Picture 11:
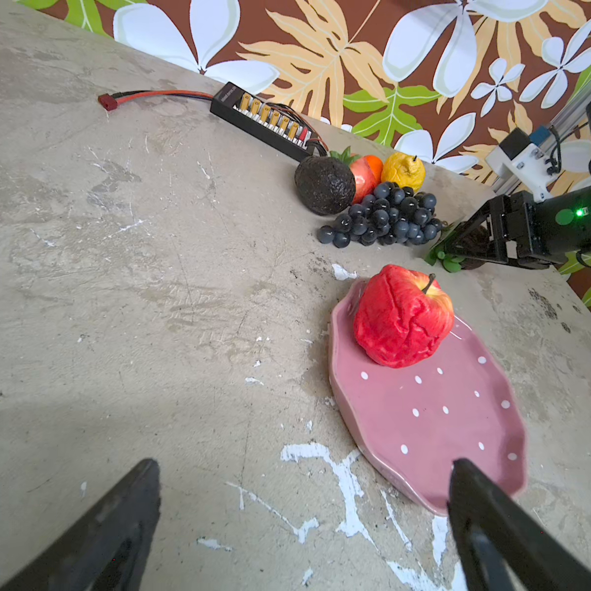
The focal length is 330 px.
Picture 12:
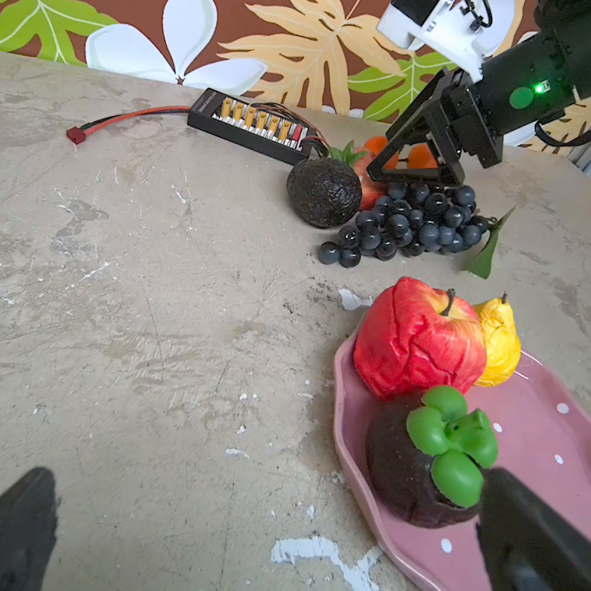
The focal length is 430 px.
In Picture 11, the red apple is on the right.
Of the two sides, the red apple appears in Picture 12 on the right.
